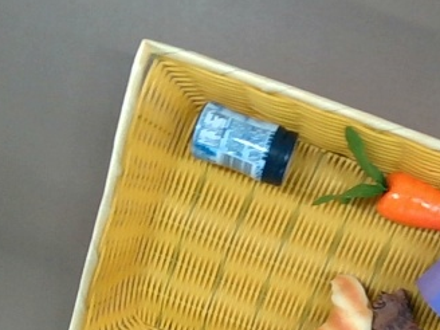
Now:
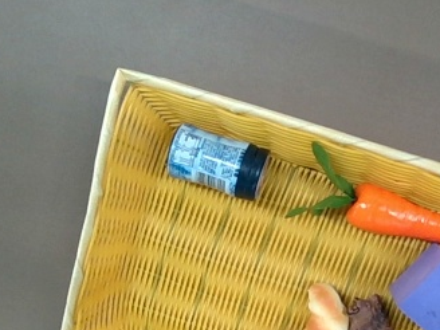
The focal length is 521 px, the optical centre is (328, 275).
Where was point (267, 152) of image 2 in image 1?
[296, 135]
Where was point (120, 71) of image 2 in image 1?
[145, 43]
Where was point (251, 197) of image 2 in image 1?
[277, 183]
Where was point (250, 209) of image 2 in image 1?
[274, 195]
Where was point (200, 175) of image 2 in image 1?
[225, 157]
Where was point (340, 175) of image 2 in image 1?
[372, 162]
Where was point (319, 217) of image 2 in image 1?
[347, 206]
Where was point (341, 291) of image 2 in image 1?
[365, 284]
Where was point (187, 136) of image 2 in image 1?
[213, 115]
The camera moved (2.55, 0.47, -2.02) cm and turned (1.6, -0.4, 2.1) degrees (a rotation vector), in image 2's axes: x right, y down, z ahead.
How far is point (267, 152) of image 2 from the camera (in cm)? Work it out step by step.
Same point in image 1: (296, 135)
Lens distortion: small
Without the rotation = (296, 135) rotated by (-1.6, 0.4, -2.1) degrees = (295, 152)
Parallax in x = 295 - 267 = 28 px
Pixels from centre = 295 - 328 = -33 px
Depth = (focal length * move right - pixels from centre * move ahead) / parallax = (521 * 2.55 - (-33) * (-2.02)) / 28 = (1328.55 - 66.66) / 28 = 1261.89 / 28 = 45.1 cm
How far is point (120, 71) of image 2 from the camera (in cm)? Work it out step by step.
Same point in image 1: (145, 43)
Lens distortion: small
Without the rotation = (145, 43) rotated by (-1.6, 0.4, -2.1) degrees = (143, 67)
Parallax in x = 143 - 120 = 23 px
Pixels from centre = 143 - 328 = -185 px
Depth = (focal length * move right - pixels from centre * move ahead) / parallax = (521 * 2.55 - (-185) * (-2.02)) / 23 = (1328.55 - 373.7) / 23 = 954.85 / 23 = 41.5 cm
